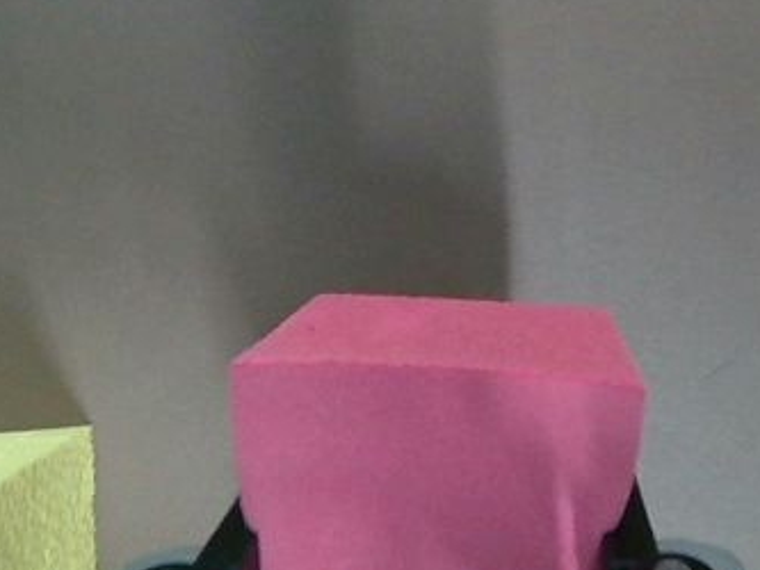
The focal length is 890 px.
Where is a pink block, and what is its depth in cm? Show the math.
Location: (439, 450)
Opposite edges: (243, 505), (624, 505)
Apparent size = 624 - 243 = 381 px
Actual size ≈ 5.6 cm
Depth = focal length * actual size / apparent size = 890 * 5.6 / 381 = 13.1 cm
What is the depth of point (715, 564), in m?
0.242
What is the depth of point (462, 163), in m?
0.240
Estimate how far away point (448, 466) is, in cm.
12.7
